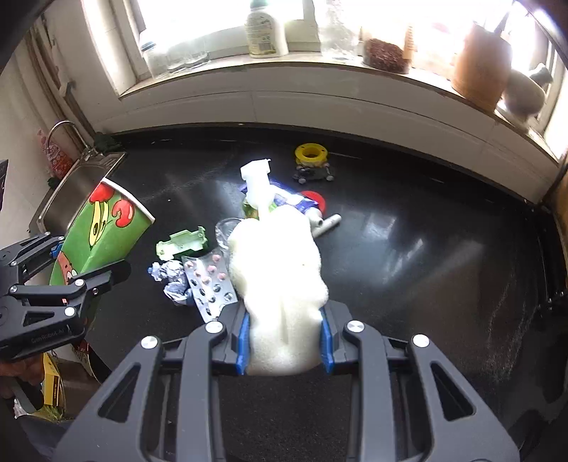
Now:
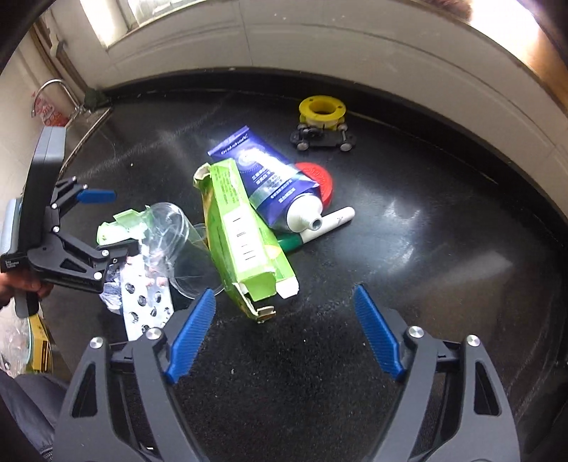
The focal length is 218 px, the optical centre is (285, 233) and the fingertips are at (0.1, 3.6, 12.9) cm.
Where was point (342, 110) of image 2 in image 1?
[325, 152]
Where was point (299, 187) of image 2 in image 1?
[306, 205]
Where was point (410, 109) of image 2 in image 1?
[374, 145]
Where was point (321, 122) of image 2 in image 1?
[312, 163]
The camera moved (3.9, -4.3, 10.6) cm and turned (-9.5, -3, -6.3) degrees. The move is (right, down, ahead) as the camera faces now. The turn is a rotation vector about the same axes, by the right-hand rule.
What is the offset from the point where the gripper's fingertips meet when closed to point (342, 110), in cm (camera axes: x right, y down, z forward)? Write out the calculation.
Match in image 1: (325, 152)
Lens distortion: too large to triangulate
Estimated depth: about 22.7 cm
Right of the camera: about 6.9 cm
Down from the camera: about -14.8 cm
Offset = (right, down, depth) - fingertips = (6.9, -14.8, 22.7) - (0.1, 3.6, 12.9) = (6.8, -18.4, 9.8) cm
Between the fingers? no
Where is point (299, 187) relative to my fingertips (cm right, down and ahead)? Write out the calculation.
Match in image 1: (306, 205)
Lens distortion: small
With the camera's turn undone = (306, 205) rotated by (9.5, 3, 6.3) degrees = (324, 170)
Disparity in x = 324 - 299 = 25 px
Pixels from centre = 324 - 285 = 39 px
Depth = (focal length * move right - pixels from centre * move ahead) / disparity = (218 * 3.9 - 39 * 10.6) / 25 = (850.2 - 413.4) / 25 = 436.8 / 25 = 17.5 cm
Right of the camera = (x - centre x) * depth / focal length = (299 - 285) * 17.5 / 218 = 1.1 cm
Down from the camera = (y - centre y) * depth / focal length = (187 - 233) * 17.5 / 218 = -3.7 cm
Offset = (right, down, depth) - fingertips = (1.1, -3.7, 17.5) - (0.1, 3.6, 12.9) = (1.0, -7.3, 4.6) cm
Between the fingers? no
